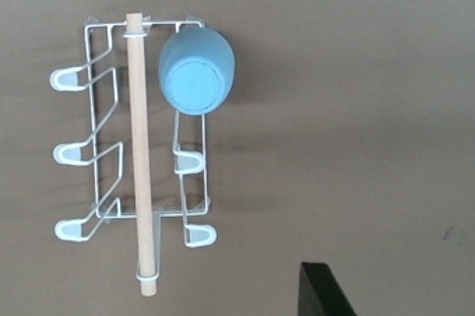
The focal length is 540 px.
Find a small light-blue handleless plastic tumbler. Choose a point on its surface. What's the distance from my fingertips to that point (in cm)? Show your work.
Where the fingertips would meet: at (139, 294), depth ~ 16.4 cm
Small light-blue handleless plastic tumbler: at (194, 56), depth ~ 46.8 cm
Ahead = object depth - fingertip depth = 46.8 - 16.4 = 30.4 cm
Right of the fingertips ~ 2.9 cm
Down from the fingertips ~ -9.1 cm
Total distance = sqrt(ahead**2 + right**2 + down**2) = sqrt(30.4**2 + 2.9**2 + (-9.1)**2) = 31.9 cm
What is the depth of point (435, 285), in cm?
67.3
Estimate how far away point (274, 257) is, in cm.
66.6
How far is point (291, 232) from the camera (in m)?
0.661
